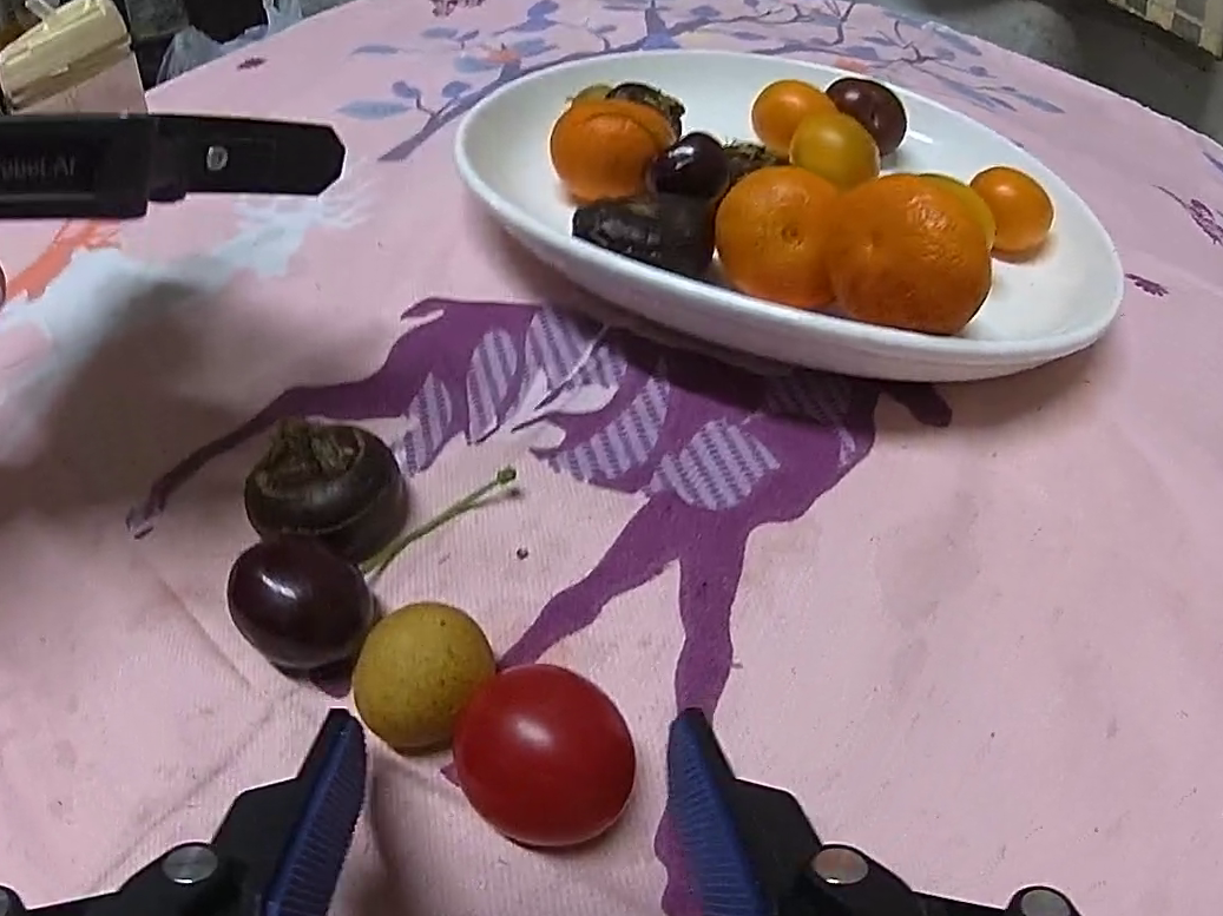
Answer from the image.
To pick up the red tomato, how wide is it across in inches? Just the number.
1.2
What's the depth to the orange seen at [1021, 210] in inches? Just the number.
8.1
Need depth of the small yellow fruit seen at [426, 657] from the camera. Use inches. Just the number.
4.9
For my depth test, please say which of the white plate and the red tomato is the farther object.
white plate
